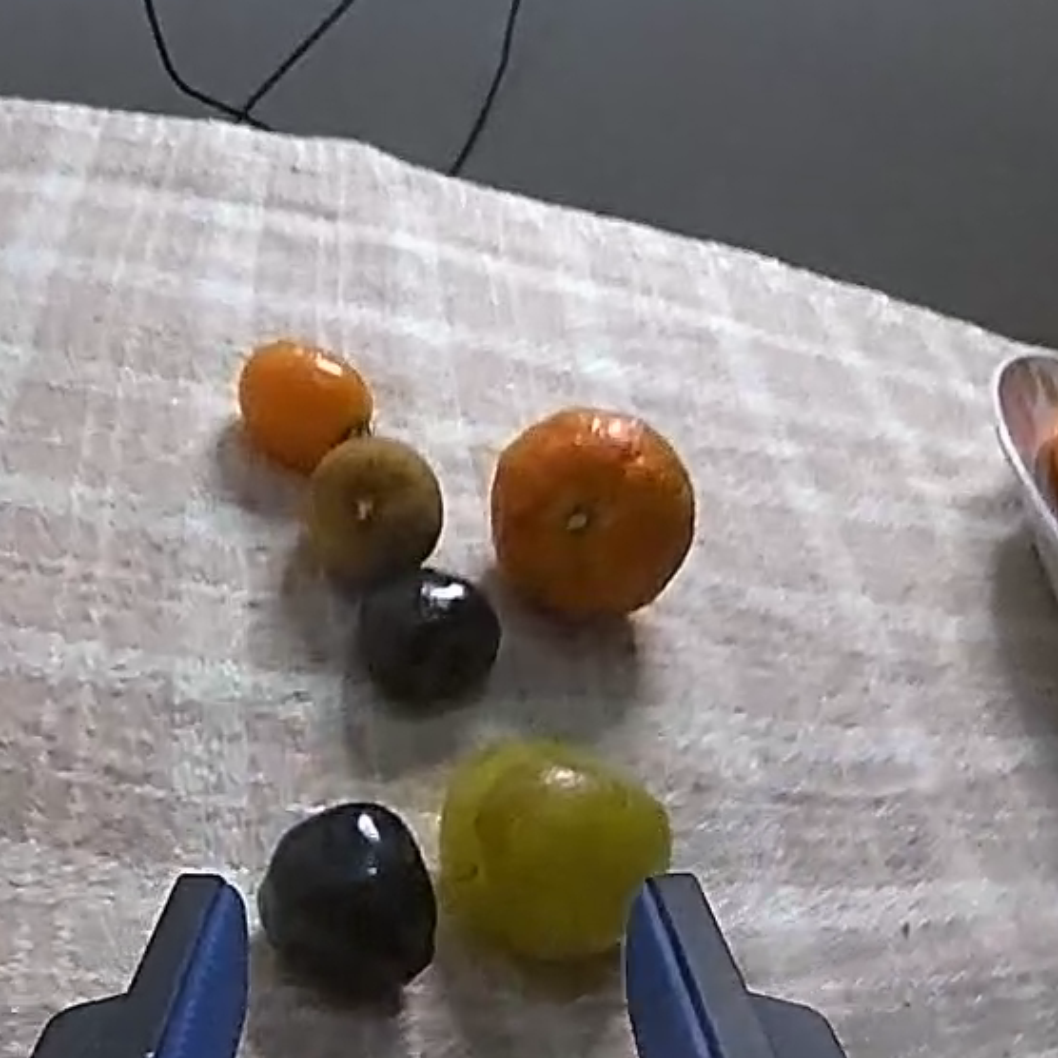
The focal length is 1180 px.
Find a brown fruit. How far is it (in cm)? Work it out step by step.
Location: (377, 507)
Edges: (304, 536), (439, 483)
Span in the image = sqrt((439 - 304)^2 + (536 - 483)^2) = 145 px
Physical span ≈ 2.6 cm
Distance = focal length * physical span / span in the image = 1180 * 2.6 / 145 = 21.2 cm
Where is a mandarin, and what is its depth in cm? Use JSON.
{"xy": [590, 507], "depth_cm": 20.9}
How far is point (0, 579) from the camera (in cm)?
19.2
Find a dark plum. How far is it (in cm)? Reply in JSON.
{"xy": [349, 902], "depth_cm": 15.2}
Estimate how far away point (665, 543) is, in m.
0.215
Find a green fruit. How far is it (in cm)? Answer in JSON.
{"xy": [552, 874], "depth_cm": 16.1}
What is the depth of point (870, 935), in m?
0.194
